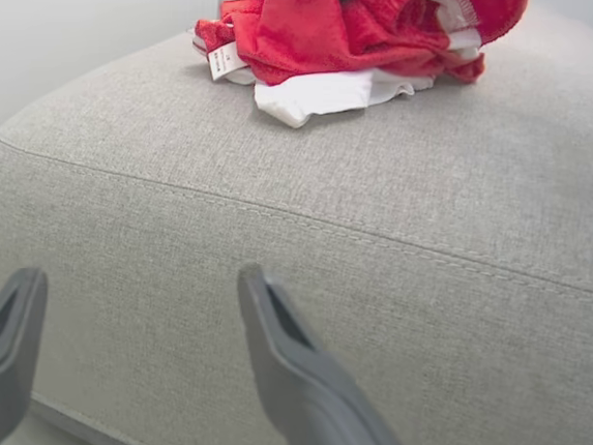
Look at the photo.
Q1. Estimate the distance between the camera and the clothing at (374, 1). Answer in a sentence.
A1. In this image, the depth of the clothing at (374, 1) is roughly 334 mm.

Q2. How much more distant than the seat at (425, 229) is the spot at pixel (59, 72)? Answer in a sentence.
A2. Relative to the seat at (425, 229), the spot at pixel (59, 72) is further back by 512 mm.

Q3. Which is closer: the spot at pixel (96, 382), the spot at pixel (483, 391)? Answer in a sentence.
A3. Between the spot at pixel (483, 391) and the spot at pixel (96, 382), the nearer to the camera turns out to be the spot at pixel (483, 391).

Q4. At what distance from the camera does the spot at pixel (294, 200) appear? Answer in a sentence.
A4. The spot at pixel (294, 200) has a depth from the camera of 291 mm.

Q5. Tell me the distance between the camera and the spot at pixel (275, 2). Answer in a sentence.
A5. Measured from the camera, the spot at pixel (275, 2) is 349 mm away.

